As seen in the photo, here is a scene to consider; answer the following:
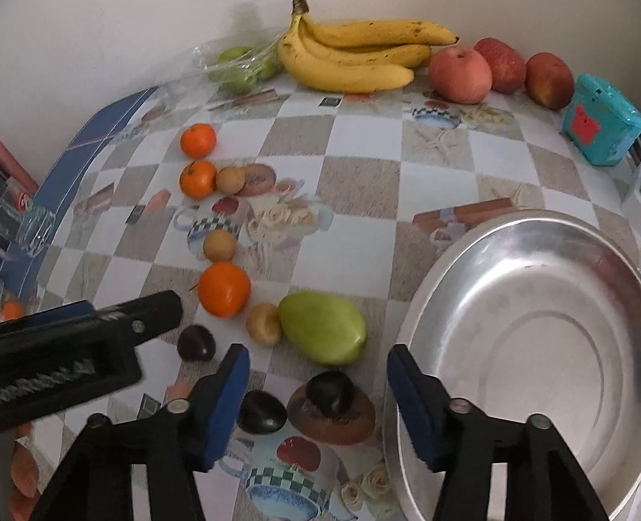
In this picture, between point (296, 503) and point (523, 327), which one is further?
point (523, 327)

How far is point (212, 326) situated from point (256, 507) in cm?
12.9

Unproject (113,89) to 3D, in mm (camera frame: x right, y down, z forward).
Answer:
(-471, -402, 458)

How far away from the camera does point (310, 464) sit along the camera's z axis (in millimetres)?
140

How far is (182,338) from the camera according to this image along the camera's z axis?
6.77 inches

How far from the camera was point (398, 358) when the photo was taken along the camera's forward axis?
0.10 meters

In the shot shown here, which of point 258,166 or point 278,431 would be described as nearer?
point 278,431

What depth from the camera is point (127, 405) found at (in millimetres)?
170

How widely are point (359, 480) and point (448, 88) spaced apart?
350 mm

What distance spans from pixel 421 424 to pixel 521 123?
32.8cm

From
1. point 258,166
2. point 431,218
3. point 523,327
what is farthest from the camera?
point 258,166

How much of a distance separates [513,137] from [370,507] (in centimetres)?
33.7

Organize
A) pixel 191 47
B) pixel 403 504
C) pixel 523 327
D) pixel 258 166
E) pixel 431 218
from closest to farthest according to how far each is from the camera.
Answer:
pixel 403 504 < pixel 523 327 < pixel 431 218 < pixel 258 166 < pixel 191 47

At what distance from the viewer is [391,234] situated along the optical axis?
0.20 m

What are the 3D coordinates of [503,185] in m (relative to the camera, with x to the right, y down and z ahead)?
(0.155, -0.065, 0.207)

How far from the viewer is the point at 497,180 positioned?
210 mm

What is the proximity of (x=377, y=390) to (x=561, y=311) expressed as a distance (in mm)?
145

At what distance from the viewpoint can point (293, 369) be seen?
0.17 m

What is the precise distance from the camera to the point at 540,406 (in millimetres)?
130

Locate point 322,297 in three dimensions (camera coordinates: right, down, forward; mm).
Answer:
(1, 20, 158)

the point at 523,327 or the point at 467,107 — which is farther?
the point at 467,107

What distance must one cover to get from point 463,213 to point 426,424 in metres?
0.17

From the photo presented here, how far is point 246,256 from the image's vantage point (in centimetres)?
21.5
